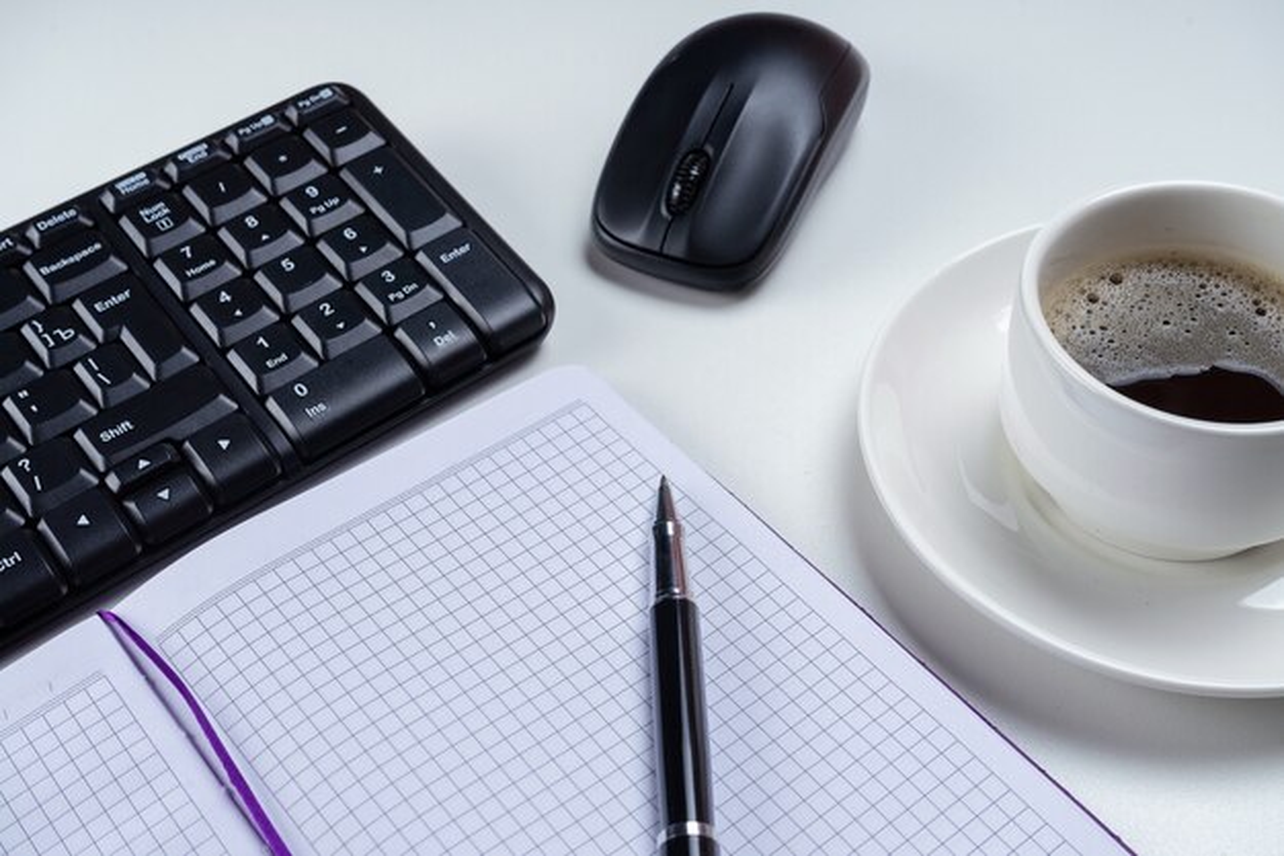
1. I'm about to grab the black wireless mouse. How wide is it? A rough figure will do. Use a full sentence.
The real width of the black wireless mouse is roughly 0.05 m.
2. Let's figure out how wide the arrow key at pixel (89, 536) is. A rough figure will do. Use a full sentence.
The span of the arrow key at pixel (89, 536) from edge to edge is 0.02 m.
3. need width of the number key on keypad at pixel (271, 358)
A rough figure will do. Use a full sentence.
The width of the number key on keypad at pixel (271, 358) is 0.02 m.
